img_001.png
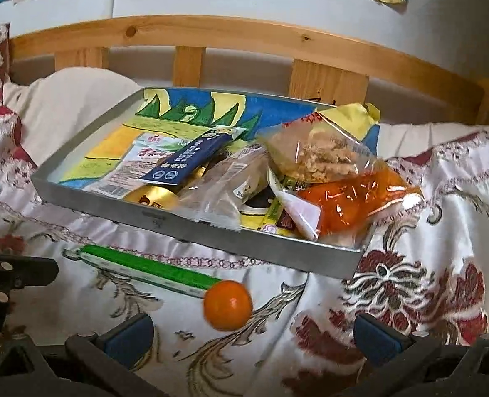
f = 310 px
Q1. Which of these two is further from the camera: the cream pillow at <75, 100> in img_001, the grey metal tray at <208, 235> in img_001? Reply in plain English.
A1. Between the grey metal tray at <208, 235> in img_001 and the cream pillow at <75, 100> in img_001, the one that lies farther from the camera is the cream pillow.

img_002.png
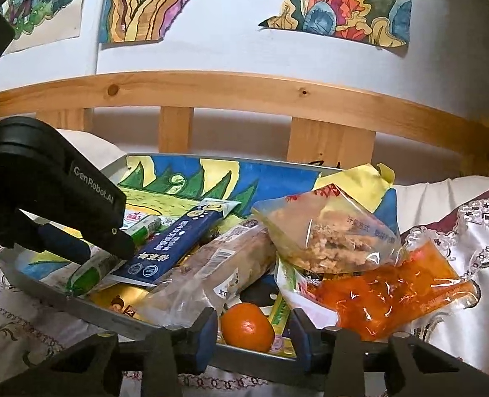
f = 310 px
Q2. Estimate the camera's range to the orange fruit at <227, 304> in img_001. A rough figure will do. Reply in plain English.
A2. Along the camera's viewing axis, the orange fruit at <227, 304> in img_001 is 7 inches out.

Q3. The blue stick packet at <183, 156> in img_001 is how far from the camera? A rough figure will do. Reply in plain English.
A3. The blue stick packet at <183, 156> in img_001 appears at a camera distance of 12 inches.

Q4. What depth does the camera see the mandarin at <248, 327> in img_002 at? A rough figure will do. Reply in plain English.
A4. The range from the camera to the mandarin at <248, 327> in img_002 is 6 inches.

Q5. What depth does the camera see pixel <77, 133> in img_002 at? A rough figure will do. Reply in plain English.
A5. Pixel <77, 133> in img_002 has a depth from the camera of 17 inches.

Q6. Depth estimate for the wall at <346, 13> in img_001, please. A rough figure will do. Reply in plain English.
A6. Judging by eye, the wall at <346, 13> in img_001 is 17 inches from the camera.

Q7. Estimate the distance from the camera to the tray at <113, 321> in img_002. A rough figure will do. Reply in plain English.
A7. The camera is separated from the tray at <113, 321> in img_002 by 7 inches.

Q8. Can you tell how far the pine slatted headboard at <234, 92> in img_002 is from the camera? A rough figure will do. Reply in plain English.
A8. The pine slatted headboard at <234, 92> in img_002 is at a depth of 16 inches.

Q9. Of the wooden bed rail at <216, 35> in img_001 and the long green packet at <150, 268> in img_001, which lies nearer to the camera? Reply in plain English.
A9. When the wooden bed rail at <216, 35> in img_001 and the long green packet at <150, 268> in img_001 are compared by distance to the camera, the closer is the long green packet.

